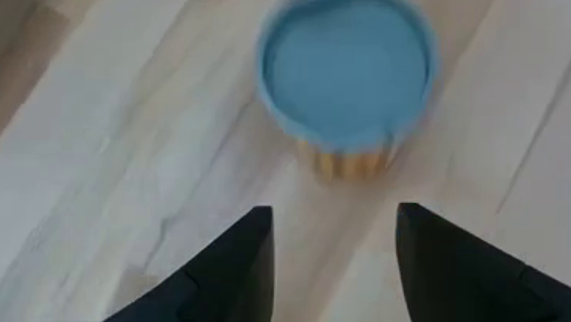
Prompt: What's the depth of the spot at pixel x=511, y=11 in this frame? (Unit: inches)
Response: 9.3in

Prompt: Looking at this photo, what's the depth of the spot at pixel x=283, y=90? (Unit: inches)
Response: 7.1in

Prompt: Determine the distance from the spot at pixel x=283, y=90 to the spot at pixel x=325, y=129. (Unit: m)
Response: 0.022m

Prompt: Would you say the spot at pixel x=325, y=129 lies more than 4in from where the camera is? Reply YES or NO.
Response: YES

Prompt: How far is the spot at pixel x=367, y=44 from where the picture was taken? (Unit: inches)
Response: 7.2in

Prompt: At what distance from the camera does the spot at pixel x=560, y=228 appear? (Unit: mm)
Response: 212mm

